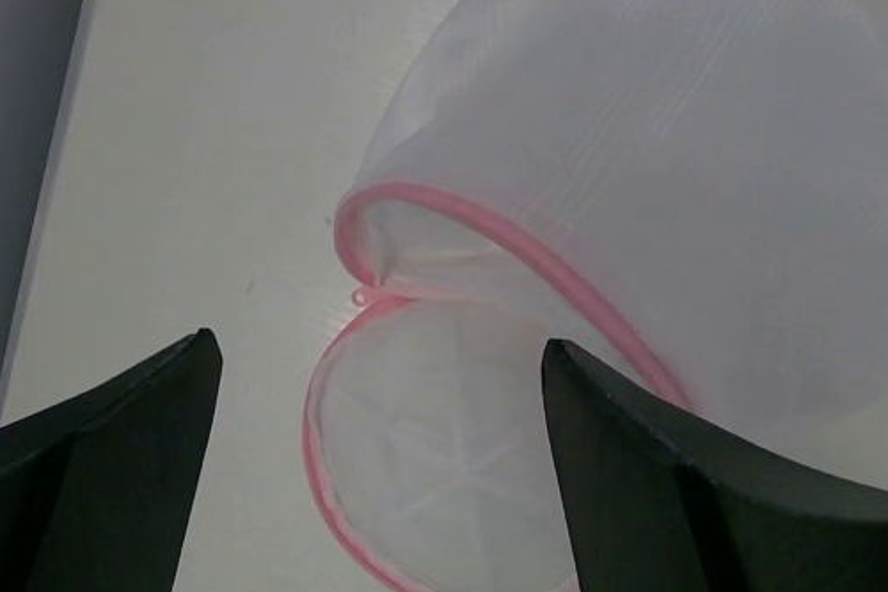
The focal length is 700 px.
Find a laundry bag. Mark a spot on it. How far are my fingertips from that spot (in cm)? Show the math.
Where the fingertips would meet: at (378, 350), depth ≈ 14.9 cm
Laundry bag: at (643, 152), depth ≈ 28.3 cm
Forward = object depth - fingertip depth = 28.3 - 14.9 = 13.4 cm
Right of the fingertips ≈ 10.3 cm
Down from the fingertips ≈ -6.5 cm
Straight-line distance = √(forward² + right² + down²) = √(13.4² + 10.3² + (-6.5)²) = 18.1 cm
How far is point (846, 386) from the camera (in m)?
0.27
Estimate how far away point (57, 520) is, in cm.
8.3
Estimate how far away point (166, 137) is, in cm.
34.2
